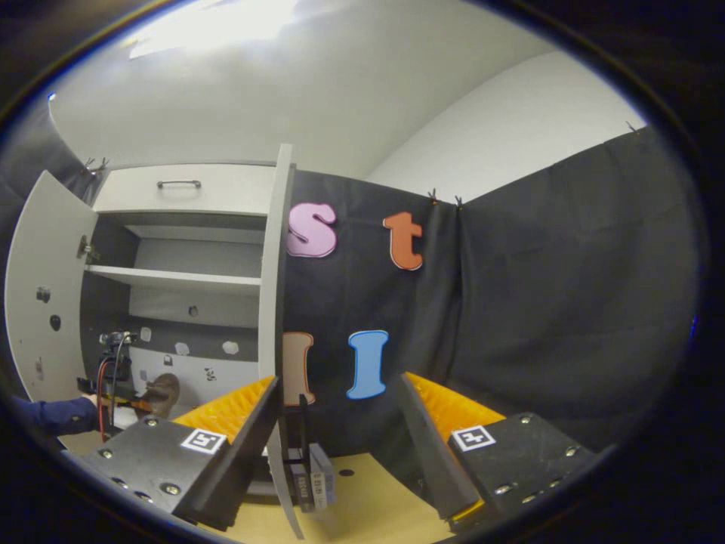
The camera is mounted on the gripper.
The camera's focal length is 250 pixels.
**What's the distance to the shoe cabinet @ (186, 193) from the camera position? A rough figure will do. Say it as you would aloud.**
three hundred ninety-seven millimetres

**What's the range from the camera to the spot at pixel (494, 256)? A rough figure will do. Say it as you would aloud.**
eight hundred twenty-eight millimetres

**Which of these is closer to the viewer: the spot at pixel (528, 295) or the spot at pixel (258, 391)?**
the spot at pixel (258, 391)

**How far does the spot at pixel (499, 206) lie from the point of view of this shot? A rough figure will do. Say it as you would aloud.**
eight hundred forty-three millimetres

**I need to know: is the spot at pixel (253, 248) over 1000 millimetres from the camera? Write 1 for yes and 0 for no.**
0

**The spot at pixel (384, 403) — depth? A rough figure will do. Say it as you would aloud.**
seven hundred eighty-two millimetres

